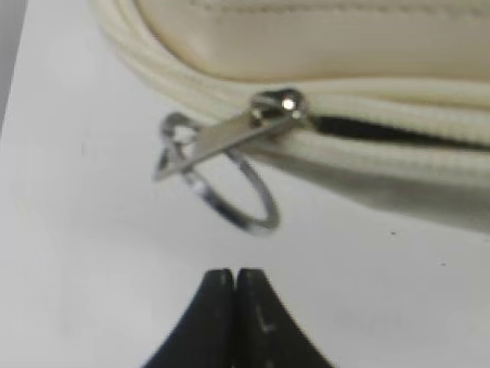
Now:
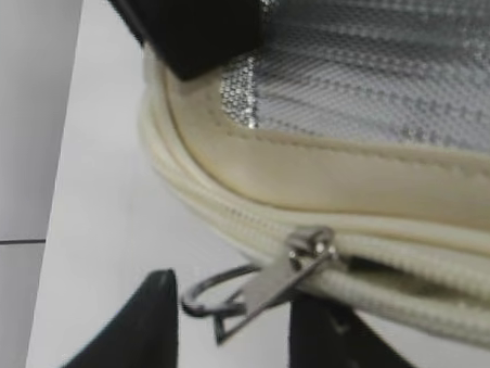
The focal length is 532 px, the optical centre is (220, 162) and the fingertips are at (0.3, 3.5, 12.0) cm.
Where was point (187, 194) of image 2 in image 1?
[141, 62]
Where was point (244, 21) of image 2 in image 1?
out of view
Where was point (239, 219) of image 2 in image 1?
[199, 88]
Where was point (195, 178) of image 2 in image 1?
[152, 47]
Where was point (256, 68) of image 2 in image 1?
out of view
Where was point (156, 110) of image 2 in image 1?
out of view
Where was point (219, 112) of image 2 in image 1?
out of view
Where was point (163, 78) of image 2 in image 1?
out of view
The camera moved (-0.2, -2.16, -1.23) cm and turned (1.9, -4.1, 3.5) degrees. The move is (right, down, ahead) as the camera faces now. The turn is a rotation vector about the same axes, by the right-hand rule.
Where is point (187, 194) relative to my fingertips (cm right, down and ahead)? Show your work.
Same point in image 1: (141, 62)
Lens distortion: small
Corrected for the turn = (141, 62) rotated by (-1.9, 4.1, -3.5) degrees = (175, 85)
Shift in y = 85 - 194 = -109 px
Pixels from centre = 85 - 162 = -77 px
Depth = (focal length * move down - pixels from centre * move ahead) / shift = (532 * (-2.16) - (-77) * (-1.23)) / (-109) = (-1149.12 - 94.71) / (-109) = -1243.83 / (-109) = 11.4 cm
Right of the camera = (x - centre x) * depth / focal length = (187 - 220) * 11.4 / 532 = -0.7 cm
Down from the camera = (y - centre y) * depth / focal length = (194 - 162) * 11.4 / 532 = 0.7 cm
From the fingertips = (right, down, depth) - fingertips = (-0.7, 0.7, 11.4) - (0.3, 3.5, 12.0) = (-1.0, -2.8, -0.6) cm
Would the fingertips close on that exact spot? no
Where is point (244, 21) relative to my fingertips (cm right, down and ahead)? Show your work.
Same point in image 1: out of view, so can't triangulate
Estimated depth ≈ 10.9 cm
Right of the camera = (x - centre x) * depth / focal length = (244 - 220) * 10.9 / 532 = 0.5 cm
Down from the camera = (y - centre y) * depth / focal length = (21 - 162) * 10.9 / 532 = -2.9 cm
From the fingertips = (right, down, depth) - fingertips = (0.5, -2.9, 10.9) - (0.3, 3.5, 12.0) = (0.2, -6.4, -1.1) cm
Would the fingertips close on that exact spot? no
